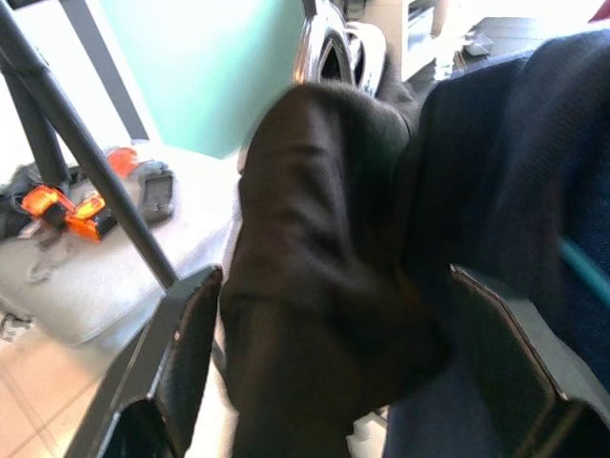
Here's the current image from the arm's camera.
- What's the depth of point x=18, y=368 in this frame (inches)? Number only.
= 39
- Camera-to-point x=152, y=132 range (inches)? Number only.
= 50
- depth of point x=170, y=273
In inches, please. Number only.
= 15
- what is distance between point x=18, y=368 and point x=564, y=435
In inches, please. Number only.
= 50
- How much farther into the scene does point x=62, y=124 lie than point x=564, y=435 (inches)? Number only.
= 8
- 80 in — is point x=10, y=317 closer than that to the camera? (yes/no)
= Yes.
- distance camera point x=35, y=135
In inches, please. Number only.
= 10
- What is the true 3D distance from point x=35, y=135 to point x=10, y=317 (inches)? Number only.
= 45
